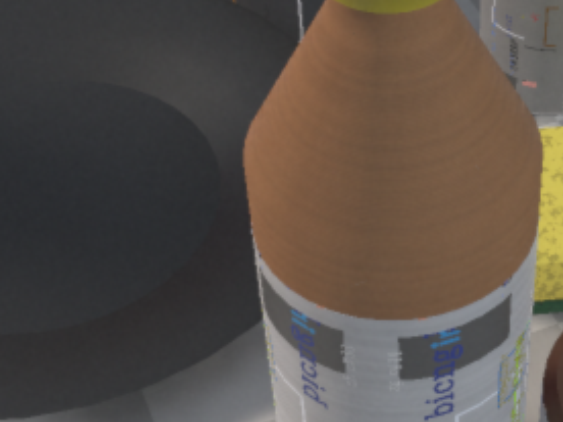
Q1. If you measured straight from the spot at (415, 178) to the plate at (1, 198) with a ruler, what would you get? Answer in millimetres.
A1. 264 mm

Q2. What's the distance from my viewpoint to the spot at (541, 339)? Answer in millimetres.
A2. 489 mm

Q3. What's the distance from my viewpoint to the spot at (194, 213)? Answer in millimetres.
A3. 536 mm

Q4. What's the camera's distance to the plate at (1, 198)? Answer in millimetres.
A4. 548 mm

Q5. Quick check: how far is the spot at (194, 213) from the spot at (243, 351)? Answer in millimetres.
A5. 64 mm

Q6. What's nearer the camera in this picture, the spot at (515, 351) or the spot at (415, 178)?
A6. the spot at (415, 178)

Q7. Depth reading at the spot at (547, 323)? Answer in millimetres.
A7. 493 mm

